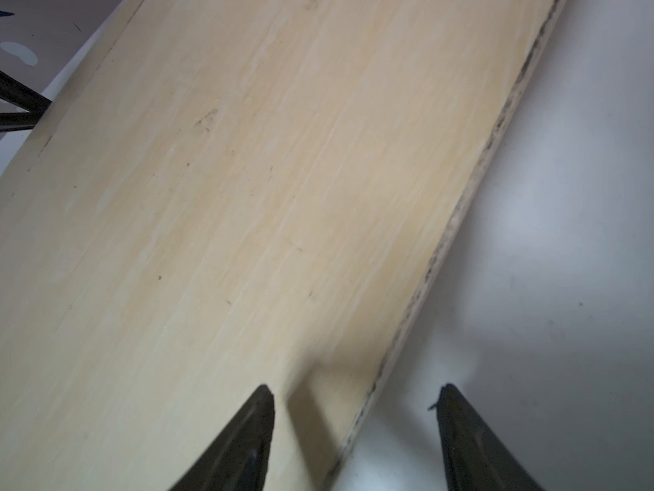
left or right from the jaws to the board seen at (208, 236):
left
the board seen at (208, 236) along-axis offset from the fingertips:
0.056 m
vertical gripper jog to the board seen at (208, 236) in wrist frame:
up by 0.031 m
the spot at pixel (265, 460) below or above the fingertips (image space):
below
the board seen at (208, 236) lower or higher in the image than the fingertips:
higher
